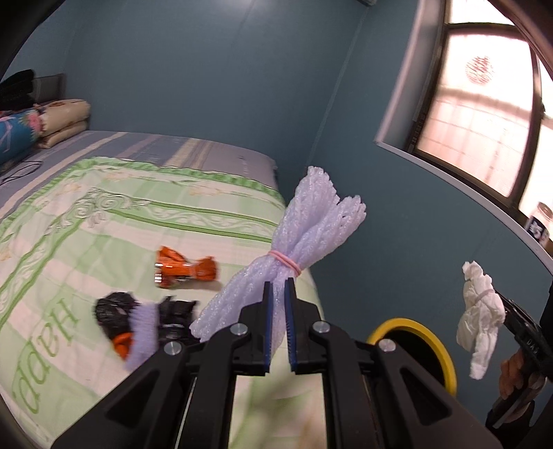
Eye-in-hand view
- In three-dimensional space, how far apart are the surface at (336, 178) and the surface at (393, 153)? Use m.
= 0.47
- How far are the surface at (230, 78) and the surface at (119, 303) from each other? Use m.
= 1.61
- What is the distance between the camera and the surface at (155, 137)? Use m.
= 1.26
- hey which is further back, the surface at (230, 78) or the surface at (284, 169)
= surface at (284, 169)
